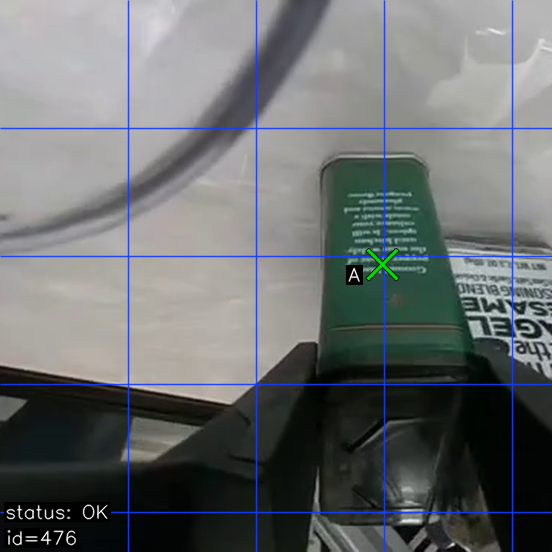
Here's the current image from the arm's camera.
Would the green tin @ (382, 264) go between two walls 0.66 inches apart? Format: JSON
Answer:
{"answer": false}
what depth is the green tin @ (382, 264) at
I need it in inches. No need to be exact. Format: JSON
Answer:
{"answer_in": 4}
